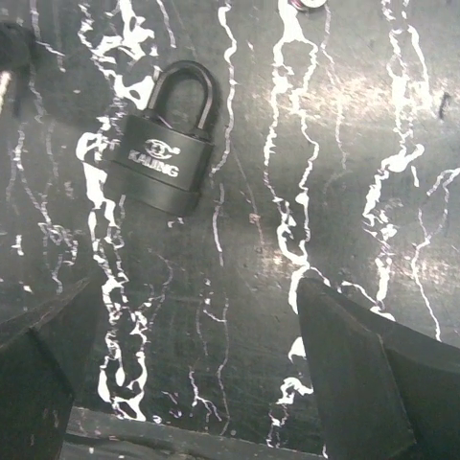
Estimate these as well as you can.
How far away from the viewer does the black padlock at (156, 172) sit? 24.7 centimetres
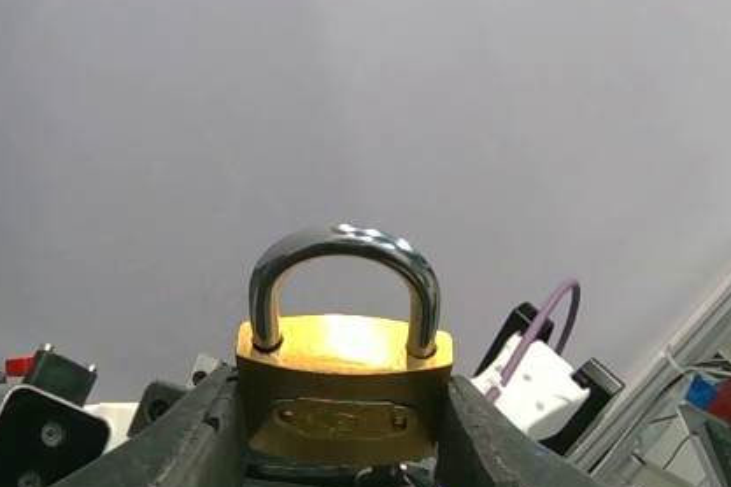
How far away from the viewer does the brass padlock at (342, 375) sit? 12.6 centimetres
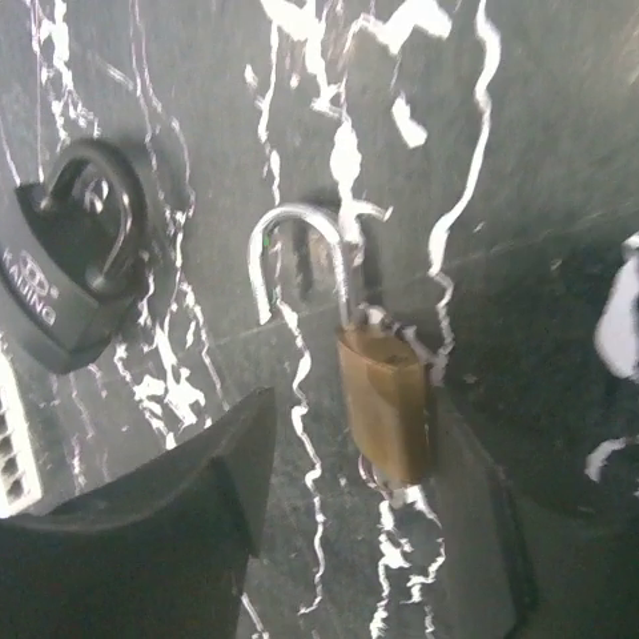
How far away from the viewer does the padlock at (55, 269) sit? 19.1 centimetres
